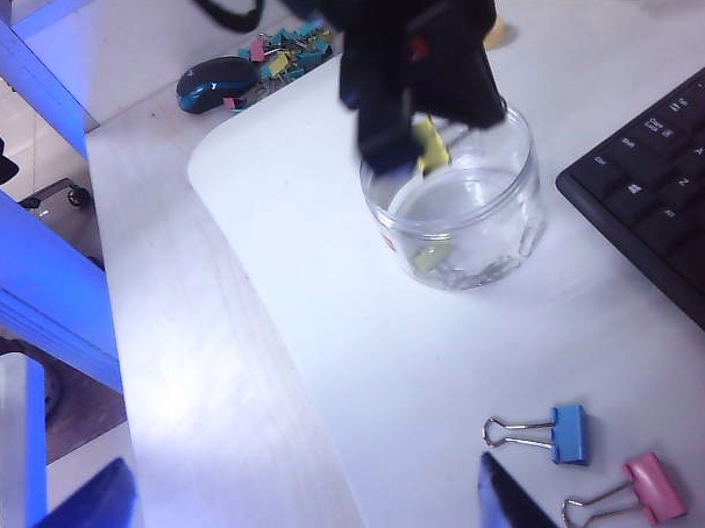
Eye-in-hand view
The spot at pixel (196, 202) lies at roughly 53.1 centimetres from the camera.
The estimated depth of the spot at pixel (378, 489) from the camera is 27.3 centimetres.
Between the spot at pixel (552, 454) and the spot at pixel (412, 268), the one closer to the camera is the spot at pixel (552, 454).
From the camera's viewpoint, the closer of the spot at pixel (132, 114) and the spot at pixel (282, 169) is the spot at pixel (282, 169).
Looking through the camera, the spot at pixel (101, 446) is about 128.9 centimetres away.
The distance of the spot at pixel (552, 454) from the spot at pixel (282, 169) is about 29.1 centimetres.
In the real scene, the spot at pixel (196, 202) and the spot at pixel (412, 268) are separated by 29.0 centimetres, point to point.
